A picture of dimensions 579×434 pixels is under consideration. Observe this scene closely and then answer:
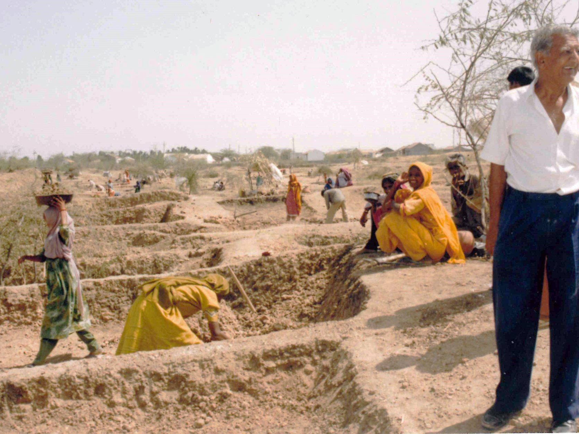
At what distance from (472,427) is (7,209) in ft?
24.9

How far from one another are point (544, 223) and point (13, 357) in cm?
529

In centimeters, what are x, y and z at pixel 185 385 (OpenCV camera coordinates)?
(-72, 118, 365)

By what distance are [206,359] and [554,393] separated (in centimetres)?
227

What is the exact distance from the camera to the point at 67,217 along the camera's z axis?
15.6ft

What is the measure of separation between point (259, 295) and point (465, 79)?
3384 mm

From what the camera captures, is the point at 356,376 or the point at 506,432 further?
the point at 356,376

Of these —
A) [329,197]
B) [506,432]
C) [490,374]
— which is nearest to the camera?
[506,432]

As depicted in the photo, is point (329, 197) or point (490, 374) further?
point (329, 197)

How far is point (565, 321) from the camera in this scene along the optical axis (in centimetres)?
220

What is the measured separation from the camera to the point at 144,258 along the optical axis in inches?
320

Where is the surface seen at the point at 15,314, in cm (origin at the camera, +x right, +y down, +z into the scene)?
(-315, 113, 603)

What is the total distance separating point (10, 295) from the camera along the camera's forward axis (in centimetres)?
602

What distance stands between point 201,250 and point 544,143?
6.87m

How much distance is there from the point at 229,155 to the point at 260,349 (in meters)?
46.0

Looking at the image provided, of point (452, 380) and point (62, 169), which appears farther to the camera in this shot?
point (62, 169)

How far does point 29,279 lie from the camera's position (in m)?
8.33

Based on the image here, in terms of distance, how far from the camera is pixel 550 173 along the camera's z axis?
2.13m

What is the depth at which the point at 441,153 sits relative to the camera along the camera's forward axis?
47.5 meters

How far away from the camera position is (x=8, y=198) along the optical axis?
863cm

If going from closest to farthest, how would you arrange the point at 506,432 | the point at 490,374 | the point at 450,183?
the point at 506,432
the point at 490,374
the point at 450,183

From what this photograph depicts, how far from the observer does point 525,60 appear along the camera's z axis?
4.54 meters

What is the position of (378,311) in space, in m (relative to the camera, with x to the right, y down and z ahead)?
(0.75, 0.79, 4.39)
